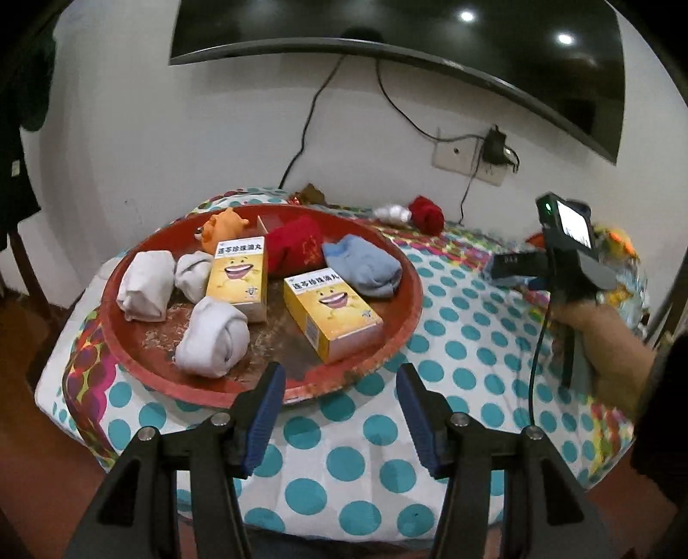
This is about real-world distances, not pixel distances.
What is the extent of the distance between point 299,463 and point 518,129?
671mm

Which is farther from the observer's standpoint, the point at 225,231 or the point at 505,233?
the point at 505,233

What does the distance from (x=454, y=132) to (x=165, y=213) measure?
2.279ft

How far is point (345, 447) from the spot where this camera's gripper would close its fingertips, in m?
0.071

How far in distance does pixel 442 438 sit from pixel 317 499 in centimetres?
11.0

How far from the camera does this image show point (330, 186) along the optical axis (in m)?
0.511

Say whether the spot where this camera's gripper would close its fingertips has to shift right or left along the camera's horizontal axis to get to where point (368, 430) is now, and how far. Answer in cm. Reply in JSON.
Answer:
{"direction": "right", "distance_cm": 2.0}

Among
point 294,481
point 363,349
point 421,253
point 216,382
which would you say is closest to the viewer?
point 294,481

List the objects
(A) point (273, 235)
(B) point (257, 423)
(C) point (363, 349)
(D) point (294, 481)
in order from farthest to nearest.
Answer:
(A) point (273, 235)
(C) point (363, 349)
(D) point (294, 481)
(B) point (257, 423)

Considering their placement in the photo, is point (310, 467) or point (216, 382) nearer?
point (310, 467)

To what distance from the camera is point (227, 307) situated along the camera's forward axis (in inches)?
7.27

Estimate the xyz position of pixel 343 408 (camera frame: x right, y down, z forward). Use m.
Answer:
(0.003, 0.081, 0.181)

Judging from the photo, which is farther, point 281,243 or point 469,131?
point 469,131

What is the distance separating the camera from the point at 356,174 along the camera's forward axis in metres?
0.493

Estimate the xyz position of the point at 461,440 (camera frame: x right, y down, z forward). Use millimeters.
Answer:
(35, 41, 61)

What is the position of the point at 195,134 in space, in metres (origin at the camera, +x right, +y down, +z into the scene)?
(-0.313, -0.351, 0.429)

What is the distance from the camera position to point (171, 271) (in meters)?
0.231

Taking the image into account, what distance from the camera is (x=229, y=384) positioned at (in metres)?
0.181

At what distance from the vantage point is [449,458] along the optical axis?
58mm

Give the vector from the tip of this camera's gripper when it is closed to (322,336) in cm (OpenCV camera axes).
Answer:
(-1.3, -0.5, 7.0)

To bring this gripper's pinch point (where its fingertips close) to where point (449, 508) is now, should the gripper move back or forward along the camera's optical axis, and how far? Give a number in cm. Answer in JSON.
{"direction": "back", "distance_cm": 9.1}

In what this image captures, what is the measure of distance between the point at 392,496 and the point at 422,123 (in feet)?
1.838

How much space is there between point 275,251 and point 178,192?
0.444 m

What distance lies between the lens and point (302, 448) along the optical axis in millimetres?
152

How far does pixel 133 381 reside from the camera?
0.162 meters

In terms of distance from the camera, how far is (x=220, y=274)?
0.227 metres

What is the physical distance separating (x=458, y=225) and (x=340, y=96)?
0.370 metres
